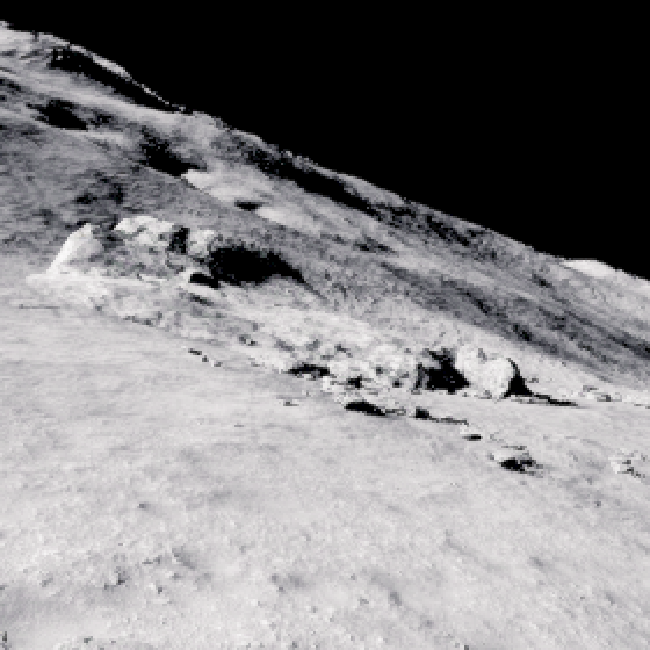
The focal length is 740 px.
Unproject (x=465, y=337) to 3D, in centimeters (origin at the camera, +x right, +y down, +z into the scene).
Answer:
(1200, 72, 7081)

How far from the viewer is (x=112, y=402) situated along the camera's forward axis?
14240 mm

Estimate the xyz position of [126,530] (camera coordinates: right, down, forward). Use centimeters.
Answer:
(-224, 223, 826)

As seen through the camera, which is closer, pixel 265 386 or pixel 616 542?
pixel 616 542

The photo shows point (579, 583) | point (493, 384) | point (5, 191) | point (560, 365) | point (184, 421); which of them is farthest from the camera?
point (560, 365)

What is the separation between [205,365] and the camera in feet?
75.3

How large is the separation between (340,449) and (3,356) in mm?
7716

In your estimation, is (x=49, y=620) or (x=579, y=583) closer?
(x=49, y=620)

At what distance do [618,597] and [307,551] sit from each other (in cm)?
389

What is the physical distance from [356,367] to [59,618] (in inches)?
1092

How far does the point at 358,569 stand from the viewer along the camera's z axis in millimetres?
8874

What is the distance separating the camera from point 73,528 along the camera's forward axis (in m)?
7.93

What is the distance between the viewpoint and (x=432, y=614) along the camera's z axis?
8.15m

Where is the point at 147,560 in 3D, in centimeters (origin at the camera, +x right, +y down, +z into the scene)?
(-183, 232, 756)

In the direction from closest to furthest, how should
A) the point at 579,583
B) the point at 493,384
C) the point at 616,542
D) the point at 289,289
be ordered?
1. the point at 579,583
2. the point at 616,542
3. the point at 493,384
4. the point at 289,289

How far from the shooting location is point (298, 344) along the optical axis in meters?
35.3

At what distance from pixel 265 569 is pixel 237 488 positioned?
2711 mm

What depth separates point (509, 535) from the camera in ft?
38.9

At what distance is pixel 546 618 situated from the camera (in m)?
8.81

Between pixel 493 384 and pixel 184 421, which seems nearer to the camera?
pixel 184 421

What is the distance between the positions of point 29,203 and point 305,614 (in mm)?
60801

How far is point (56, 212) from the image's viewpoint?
204 feet

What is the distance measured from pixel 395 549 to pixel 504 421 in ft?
52.5
